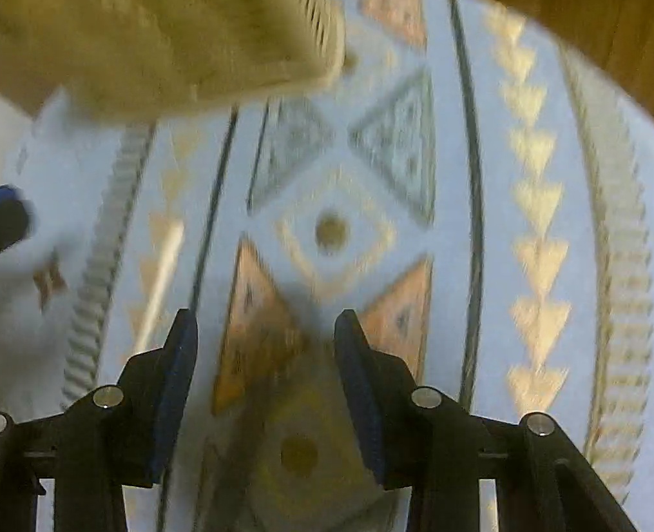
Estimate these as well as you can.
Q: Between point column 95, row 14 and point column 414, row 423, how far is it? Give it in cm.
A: 20.6
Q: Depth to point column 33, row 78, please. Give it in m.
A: 0.382
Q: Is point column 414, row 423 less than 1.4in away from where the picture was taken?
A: No.
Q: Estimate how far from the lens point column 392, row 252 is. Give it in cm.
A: 17.3
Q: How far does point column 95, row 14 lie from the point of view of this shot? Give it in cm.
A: 13.6
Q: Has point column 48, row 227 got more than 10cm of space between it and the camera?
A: Yes.
